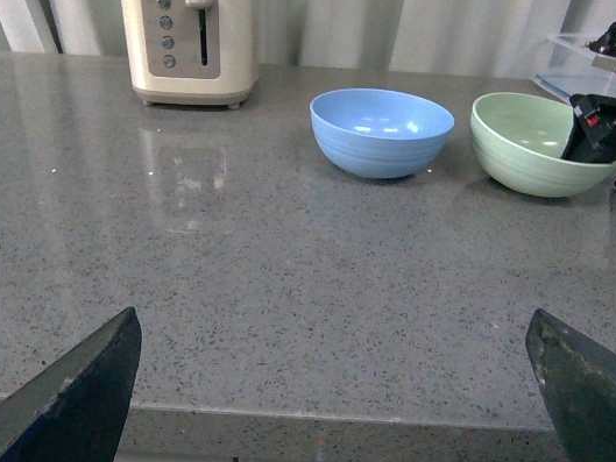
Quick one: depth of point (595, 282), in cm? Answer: 33.0cm
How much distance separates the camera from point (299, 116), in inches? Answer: 22.8in
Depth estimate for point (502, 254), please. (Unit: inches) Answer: 13.8in
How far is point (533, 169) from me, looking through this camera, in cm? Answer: 38.9cm
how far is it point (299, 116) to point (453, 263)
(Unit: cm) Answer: 31.5cm
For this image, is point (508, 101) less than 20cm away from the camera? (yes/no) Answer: no
